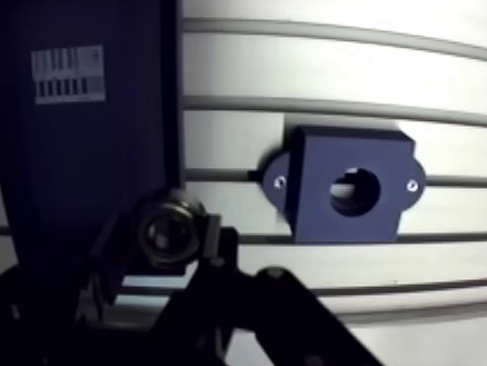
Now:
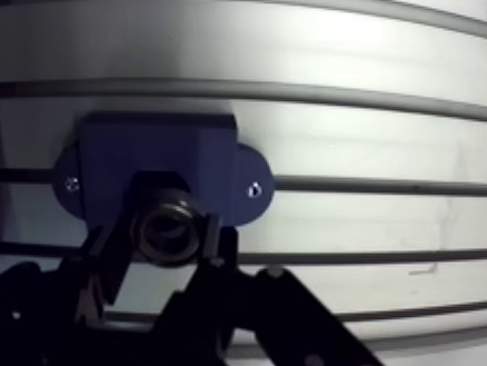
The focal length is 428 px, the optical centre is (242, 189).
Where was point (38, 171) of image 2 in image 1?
[240, 172]
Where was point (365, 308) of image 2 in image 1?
[467, 277]
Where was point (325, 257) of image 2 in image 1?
[445, 236]
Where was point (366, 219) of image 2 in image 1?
[475, 207]
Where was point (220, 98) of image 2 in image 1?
[389, 118]
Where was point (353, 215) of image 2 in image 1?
[467, 203]
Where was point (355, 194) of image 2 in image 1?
[469, 188]
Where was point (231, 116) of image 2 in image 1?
[400, 132]
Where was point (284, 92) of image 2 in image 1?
[429, 115]
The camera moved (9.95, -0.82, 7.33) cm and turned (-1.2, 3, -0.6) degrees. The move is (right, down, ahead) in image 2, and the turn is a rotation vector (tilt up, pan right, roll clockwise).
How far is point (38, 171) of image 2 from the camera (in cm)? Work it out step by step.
Same point in image 1: (240, 172)
Lens distortion: too large to triangulate
Depth by eye ≈ 22.3 cm
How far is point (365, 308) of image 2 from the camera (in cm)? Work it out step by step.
Same point in image 1: (467, 277)
Lens distortion: too large to triangulate
Depth by eye ≈ 27.7 cm
